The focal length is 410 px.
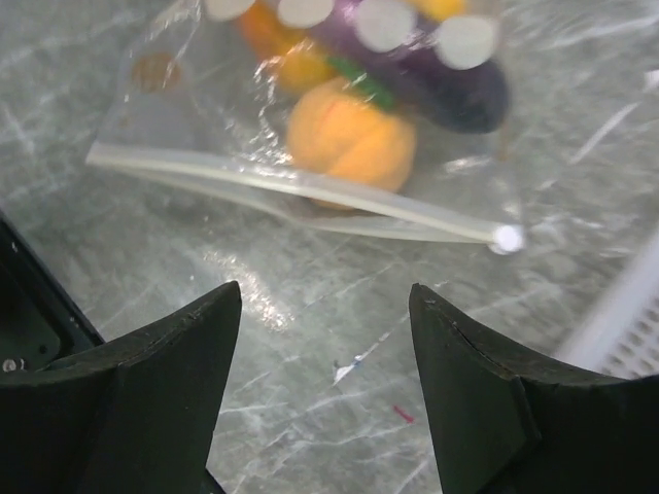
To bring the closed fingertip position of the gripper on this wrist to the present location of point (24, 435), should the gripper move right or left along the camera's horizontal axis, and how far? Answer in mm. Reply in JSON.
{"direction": "left", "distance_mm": 36}

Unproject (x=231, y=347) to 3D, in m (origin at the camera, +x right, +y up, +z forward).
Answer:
(-0.037, -0.036, 0.141)

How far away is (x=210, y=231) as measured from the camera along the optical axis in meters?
0.297

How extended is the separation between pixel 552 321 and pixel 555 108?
0.484 ft

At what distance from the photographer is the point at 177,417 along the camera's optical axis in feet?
0.309

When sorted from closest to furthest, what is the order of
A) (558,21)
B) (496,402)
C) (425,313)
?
(496,402) → (425,313) → (558,21)

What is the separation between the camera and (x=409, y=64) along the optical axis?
20.0cm

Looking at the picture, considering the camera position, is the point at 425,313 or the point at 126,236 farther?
the point at 126,236

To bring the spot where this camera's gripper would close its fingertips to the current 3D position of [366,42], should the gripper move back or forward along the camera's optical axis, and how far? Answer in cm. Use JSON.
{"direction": "forward", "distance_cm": 5.1}

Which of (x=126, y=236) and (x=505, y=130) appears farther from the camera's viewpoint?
(x=126, y=236)

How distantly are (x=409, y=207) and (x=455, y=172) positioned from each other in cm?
9.4

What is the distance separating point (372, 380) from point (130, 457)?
21.8cm

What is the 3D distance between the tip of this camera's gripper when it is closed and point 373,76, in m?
0.123

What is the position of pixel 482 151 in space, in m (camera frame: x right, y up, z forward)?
(0.102, 0.065, 0.283)

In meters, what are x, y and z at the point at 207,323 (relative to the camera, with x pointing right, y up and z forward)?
(-0.037, -0.022, 0.115)

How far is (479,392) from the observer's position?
0.250 feet

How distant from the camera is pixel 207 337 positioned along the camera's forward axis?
4.53 inches

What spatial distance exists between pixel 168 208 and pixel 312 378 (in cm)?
16.3

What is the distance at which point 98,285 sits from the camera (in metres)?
0.302

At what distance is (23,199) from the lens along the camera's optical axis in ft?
1.031

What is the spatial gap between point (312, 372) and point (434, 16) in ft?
0.745

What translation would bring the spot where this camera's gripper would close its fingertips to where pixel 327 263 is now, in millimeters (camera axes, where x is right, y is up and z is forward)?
(-1, 5, 137)

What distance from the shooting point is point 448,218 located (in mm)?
216

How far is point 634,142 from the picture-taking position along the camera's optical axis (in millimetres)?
274

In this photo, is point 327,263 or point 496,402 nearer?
point 496,402

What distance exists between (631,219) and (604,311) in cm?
6.5

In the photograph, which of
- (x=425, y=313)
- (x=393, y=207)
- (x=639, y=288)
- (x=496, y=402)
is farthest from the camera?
(x=639, y=288)
